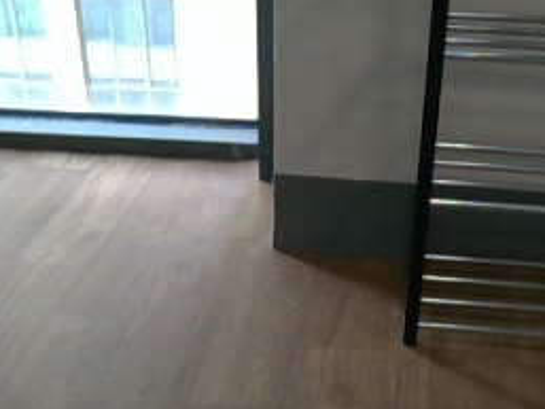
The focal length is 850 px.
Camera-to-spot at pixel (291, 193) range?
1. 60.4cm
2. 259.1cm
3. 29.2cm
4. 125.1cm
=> 4. 125.1cm
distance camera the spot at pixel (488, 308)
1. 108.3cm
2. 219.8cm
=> 1. 108.3cm
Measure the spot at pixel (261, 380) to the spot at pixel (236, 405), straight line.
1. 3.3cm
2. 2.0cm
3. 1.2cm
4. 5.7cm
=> 4. 5.7cm
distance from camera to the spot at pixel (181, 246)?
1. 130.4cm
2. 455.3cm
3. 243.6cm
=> 1. 130.4cm
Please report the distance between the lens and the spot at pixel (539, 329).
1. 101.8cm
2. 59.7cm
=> 1. 101.8cm
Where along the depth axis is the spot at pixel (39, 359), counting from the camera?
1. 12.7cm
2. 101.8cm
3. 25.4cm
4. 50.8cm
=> 2. 101.8cm
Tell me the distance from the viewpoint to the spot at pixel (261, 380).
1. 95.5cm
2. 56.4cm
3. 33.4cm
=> 1. 95.5cm
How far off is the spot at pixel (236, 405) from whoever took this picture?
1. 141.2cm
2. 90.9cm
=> 2. 90.9cm
